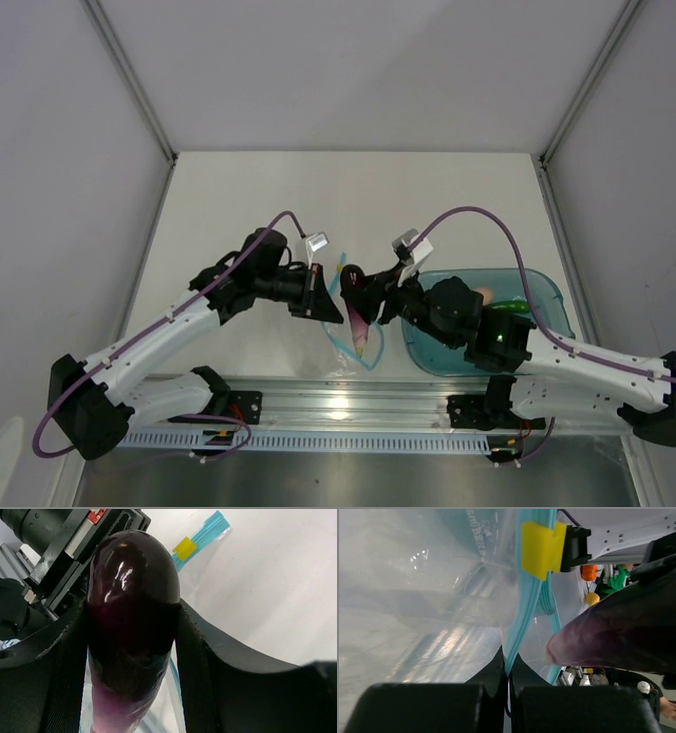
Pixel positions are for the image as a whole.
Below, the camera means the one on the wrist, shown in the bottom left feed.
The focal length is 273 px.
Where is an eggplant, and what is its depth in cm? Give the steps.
Position in the image: (129, 631)
Endpoints: (88, 642), (172, 642)
Size in pixels = 172 - 88 = 84 px
Physical size ≈ 4.1 cm
Depth = focal length · physical size / size in pixels = 273 · 4.1 / 84 = 13.3 cm
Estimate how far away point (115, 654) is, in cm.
12.7
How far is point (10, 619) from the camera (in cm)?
42.5
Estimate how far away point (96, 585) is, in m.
0.125
